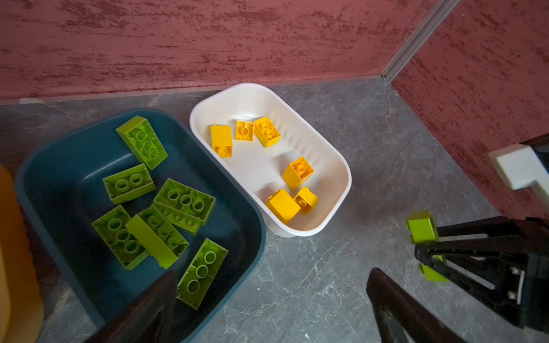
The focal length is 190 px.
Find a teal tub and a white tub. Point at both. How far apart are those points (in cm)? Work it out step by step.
Teal tub: pixel (258, 231), depth: about 23.4 cm
White tub: pixel (342, 166), depth: about 31.6 cm
Difference in the image plane: about 15.0 cm
Depth difference = 31.6 - 23.4 = 8.2 cm
Distance = sqrt(difference in the image plane^2 + depth difference^2) = sqrt(15.0^2 + 8.2^2) = 17.1 cm
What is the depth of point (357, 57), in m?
0.56
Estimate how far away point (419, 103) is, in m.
0.63
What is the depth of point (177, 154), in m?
0.30
